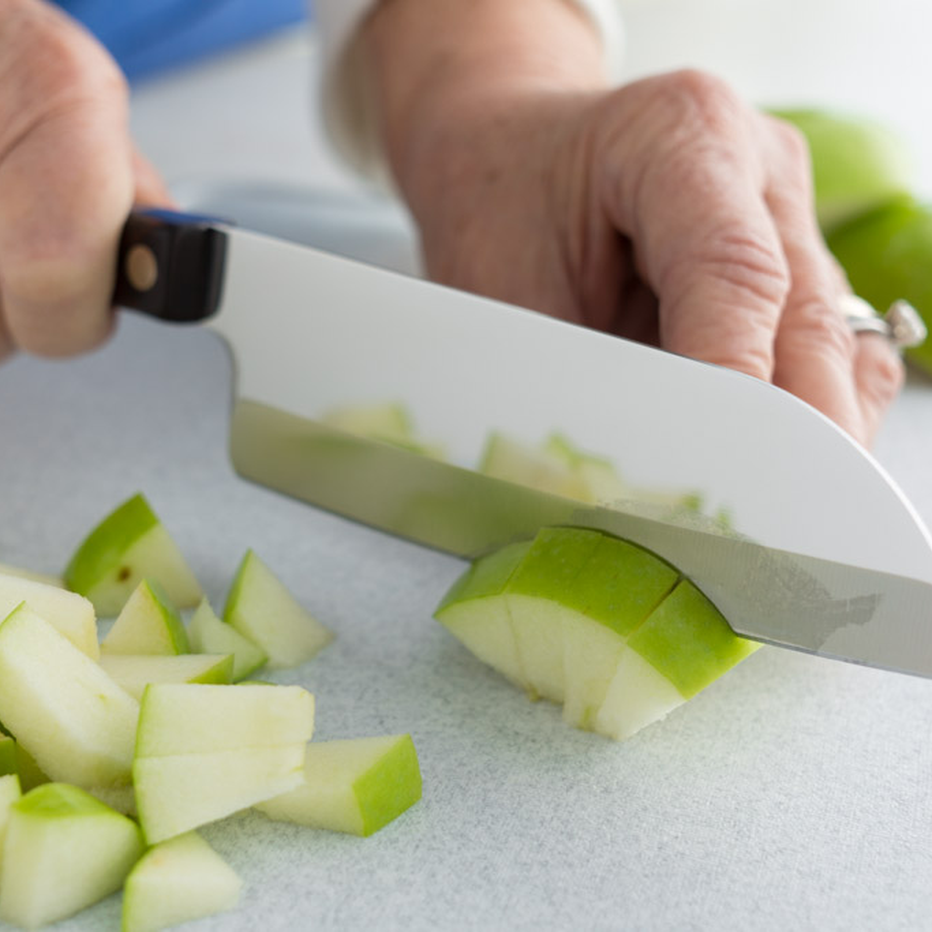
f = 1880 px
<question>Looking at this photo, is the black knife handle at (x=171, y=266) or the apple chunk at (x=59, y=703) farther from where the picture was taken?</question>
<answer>the black knife handle</answer>
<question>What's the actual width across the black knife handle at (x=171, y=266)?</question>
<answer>25 millimetres</answer>
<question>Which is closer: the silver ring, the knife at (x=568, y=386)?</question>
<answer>the knife</answer>
